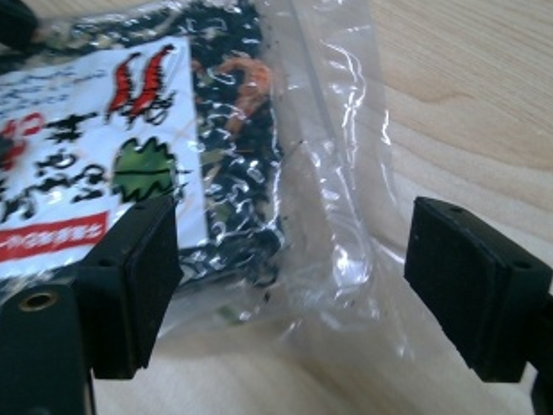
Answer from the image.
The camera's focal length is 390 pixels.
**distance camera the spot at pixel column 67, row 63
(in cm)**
16.0 centimeters

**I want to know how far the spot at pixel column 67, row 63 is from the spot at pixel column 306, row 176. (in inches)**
4.4 inches

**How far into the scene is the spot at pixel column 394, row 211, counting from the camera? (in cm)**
14.1 centimeters

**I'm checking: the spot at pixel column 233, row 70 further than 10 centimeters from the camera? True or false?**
true

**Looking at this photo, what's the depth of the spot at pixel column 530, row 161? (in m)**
0.143 meters

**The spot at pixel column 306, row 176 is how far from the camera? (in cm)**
14.9 centimeters

